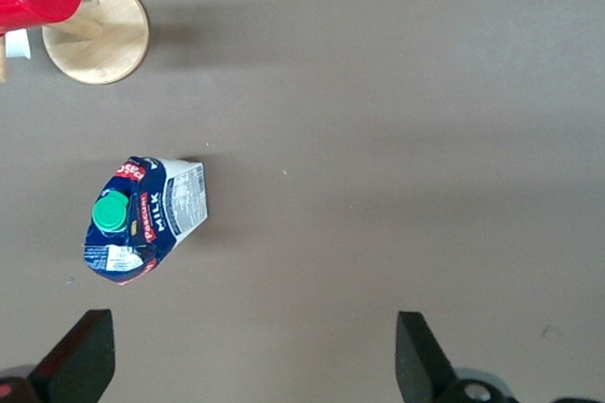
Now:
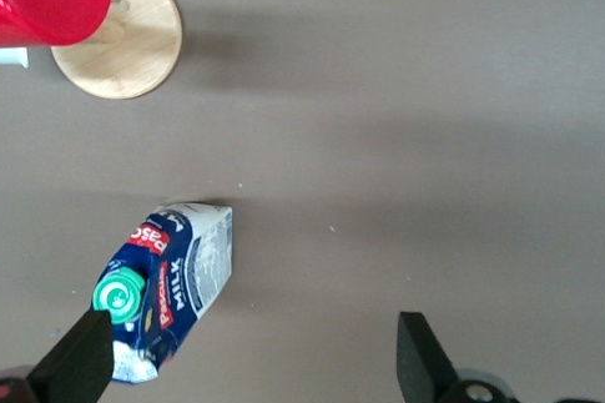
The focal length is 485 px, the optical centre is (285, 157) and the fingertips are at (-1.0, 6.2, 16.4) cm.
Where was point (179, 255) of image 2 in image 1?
[157, 190]
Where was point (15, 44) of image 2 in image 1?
[24, 25]
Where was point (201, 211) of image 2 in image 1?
[174, 161]
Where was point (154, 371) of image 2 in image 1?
[141, 261]
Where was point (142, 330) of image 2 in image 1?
[130, 234]
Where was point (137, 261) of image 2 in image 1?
[122, 187]
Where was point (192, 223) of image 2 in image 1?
[165, 166]
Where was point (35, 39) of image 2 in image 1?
[38, 19]
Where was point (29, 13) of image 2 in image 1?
[33, 3]
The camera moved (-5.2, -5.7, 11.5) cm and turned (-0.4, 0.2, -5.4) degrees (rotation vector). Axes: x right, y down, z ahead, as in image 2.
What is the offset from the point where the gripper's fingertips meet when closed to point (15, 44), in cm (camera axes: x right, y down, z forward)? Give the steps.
Same point in image 1: (24, 25)
Lens distortion: small
Without the rotation = (24, 25) rotated by (0.4, -0.2, 5.4) degrees = (35, -3)
Disparity in y = -3 − 44 = -47 px
Pixels from centre = -3 − 157 = -160 px
Depth = (focal length × move down − pixels from centre × move ahead) ÷ disparity = (485 × (-5.7) − (-160) × 11.5) ÷ (-47) = (-2764.5 − (-1840)) ÷ (-47) = -924.5 ÷ (-47) = 19.7 cm
Right of the camera = (x − centre x) × depth ÷ focal length = (15 − 285) × 19.7 ÷ 485 = -11.0 cm
Down from the camera = (y − centre y) × depth ÷ focal length = (44 − 157) × 19.7 ÷ 485 = -4.6 cm
Offset = (right, down, depth) − fingertips = (-11.0, -4.6, 19.7) − (-1.0, 6.2, 16.4) = (-10.0, -10.8, 3.3) cm
Between the fingers? no
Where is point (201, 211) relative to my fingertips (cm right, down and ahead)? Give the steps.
Same point in image 1: (174, 161)
Lens distortion: small
Without the rotation = (174, 161) rotated by (0.4, -0.2, 5.4) degrees = (172, 147)
Disparity in y = 147 − 211 = -64 px
Pixels from centre = 147 − 157 = -10 px
Depth = (focal length × move down − pixels from centre × move ahead) ÷ disparity = (485 × (-5.7) − (-10) × 11.5) ÷ (-64) = (-2764.5 − (-115)) ÷ (-64) = -2649.5 ÷ (-64) = 41.4 cm
Right of the camera = (x − centre x) × depth ÷ focal length = (201 − 285) × 41.4 ÷ 485 = -7.2 cm
Down from the camera = (y − centre y) × depth ÷ focal length = (211 − 157) × 41.4 ÷ 485 = 4.6 cm
Offset = (right, down, depth) − fingertips = (-7.2, 4.6, 41.4) − (-1.0, 6.2, 16.4) = (-6.2, -1.6, 25.0) cm
Between the fingers? no
